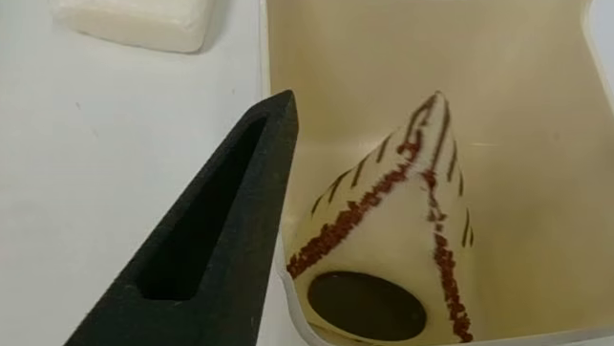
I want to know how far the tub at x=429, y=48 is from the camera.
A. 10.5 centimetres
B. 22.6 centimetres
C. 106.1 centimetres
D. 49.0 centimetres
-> B
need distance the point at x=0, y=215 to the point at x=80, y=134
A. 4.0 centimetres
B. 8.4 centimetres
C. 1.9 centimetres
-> A
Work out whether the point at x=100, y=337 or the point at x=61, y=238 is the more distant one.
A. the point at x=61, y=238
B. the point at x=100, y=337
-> A
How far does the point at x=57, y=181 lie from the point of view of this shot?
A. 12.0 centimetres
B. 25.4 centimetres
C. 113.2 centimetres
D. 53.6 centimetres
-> B
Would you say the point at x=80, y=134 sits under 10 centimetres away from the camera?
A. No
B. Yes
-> A
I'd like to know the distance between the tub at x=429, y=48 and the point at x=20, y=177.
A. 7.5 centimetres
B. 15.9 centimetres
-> B
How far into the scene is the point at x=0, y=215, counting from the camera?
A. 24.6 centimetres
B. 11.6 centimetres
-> A
